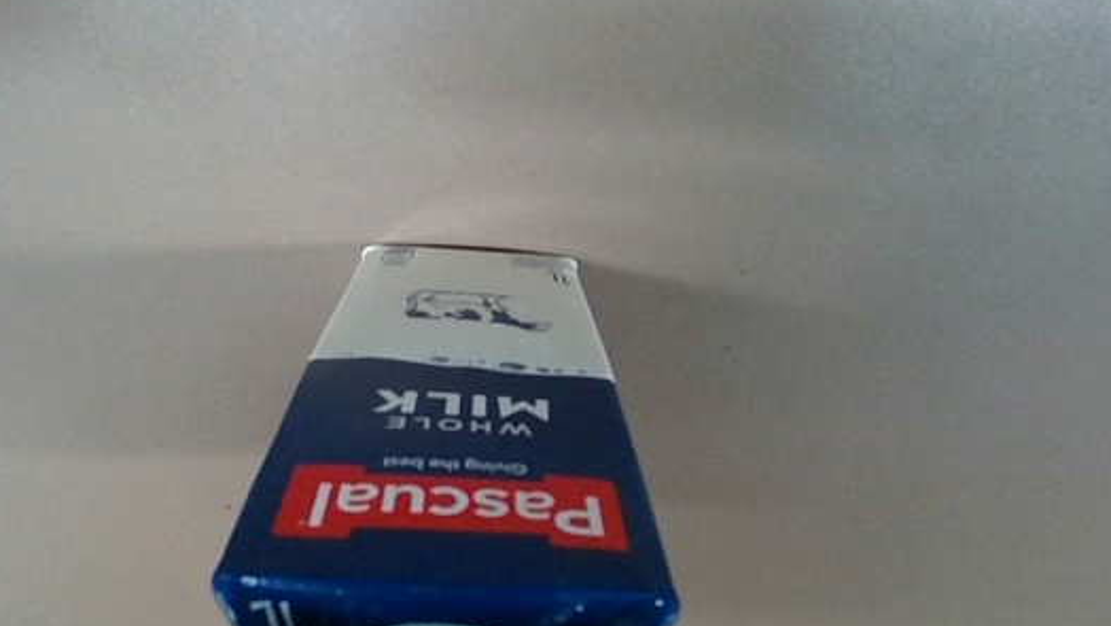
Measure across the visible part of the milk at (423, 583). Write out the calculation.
Actual size ≈ 6.8 cm
Edges: (213, 583), (673, 583)
Size in pixels = 673 - 213 = 460 px
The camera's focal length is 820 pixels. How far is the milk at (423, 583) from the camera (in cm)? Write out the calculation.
Depth = focal length · actual size / size in pixels = 820 · 6.8 / 460 = 12.1 cm
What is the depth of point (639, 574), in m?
0.124
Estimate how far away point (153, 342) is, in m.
0.311
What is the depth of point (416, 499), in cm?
13.8
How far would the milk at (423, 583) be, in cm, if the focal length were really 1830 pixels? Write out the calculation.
Depth = focal length · actual size / size in pixels = 1830 · 6.8 / 460 = 27.1 cm
